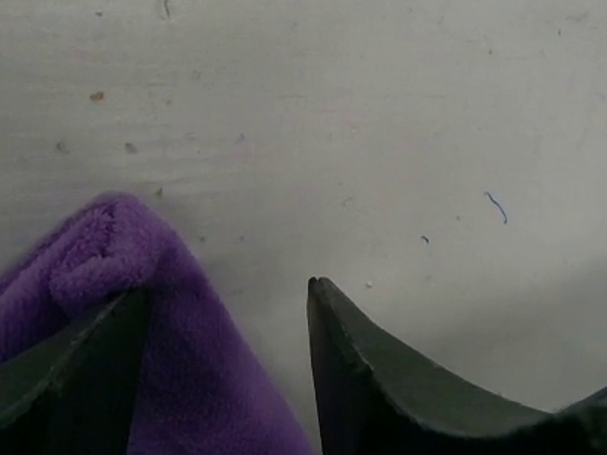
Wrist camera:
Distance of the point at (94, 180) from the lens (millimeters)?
approximately 147 mm
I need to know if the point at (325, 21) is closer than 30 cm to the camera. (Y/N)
Y
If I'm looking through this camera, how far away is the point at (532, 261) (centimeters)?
approximately 28.7 cm
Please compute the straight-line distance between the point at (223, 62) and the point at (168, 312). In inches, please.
approximately 2.8 in
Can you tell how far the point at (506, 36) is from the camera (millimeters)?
approximately 229 mm
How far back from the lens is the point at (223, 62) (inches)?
approximately 6.3 in
